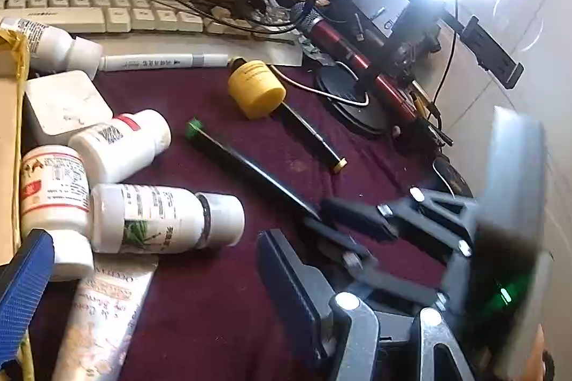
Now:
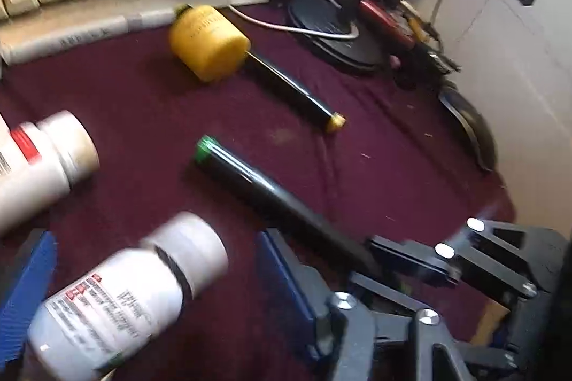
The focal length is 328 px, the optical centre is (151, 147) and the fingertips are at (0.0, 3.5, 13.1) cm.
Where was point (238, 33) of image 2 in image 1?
[279, 85]
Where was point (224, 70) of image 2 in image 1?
[263, 112]
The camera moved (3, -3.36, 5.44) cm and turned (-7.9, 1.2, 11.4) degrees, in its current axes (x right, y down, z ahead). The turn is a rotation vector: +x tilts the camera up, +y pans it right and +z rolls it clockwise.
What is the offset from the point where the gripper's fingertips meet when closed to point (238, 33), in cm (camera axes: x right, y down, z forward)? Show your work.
Same point in image 1: (279, 85)
Lens distortion: small
With the camera's turn undone = (279, 85) rotated by (7.9, -1.2, -11.4) degrees = (257, 13)
Shift in y = 13 - 33 = -20 px
Pixels from centre = 13 - 147 = -134 px
Depth = (focal length * move down - pixels from centre * move ahead) / shift = (328 * (-3.36) - (-134) * 5.44) / (-20) = (-1102.08 - (-728.96)) / (-20) = -373.12 / (-20) = 18.7 cm
Right of the camera: about 5.2 cm
Down from the camera: about -6.9 cm
From the fingertips = (right, down, depth) - fingertips = (5.2, -6.9, 18.7) - (0.0, 3.5, 13.1) = (5.2, -10.4, 5.6) cm
Between the fingers? no
